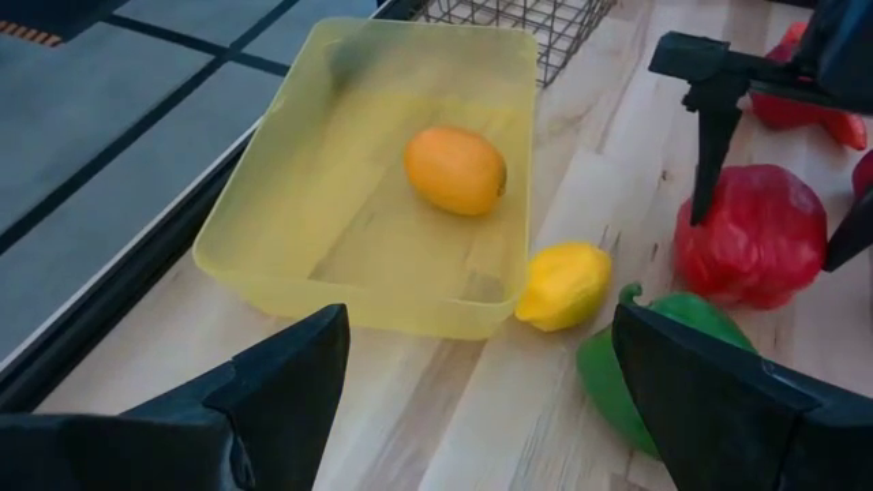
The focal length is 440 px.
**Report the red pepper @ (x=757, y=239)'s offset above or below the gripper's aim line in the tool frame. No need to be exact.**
down 2 centimetres

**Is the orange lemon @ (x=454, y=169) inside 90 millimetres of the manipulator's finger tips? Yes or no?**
no

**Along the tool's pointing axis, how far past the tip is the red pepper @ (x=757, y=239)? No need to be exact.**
14 centimetres

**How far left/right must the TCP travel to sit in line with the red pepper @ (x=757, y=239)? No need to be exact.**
right 17 centimetres

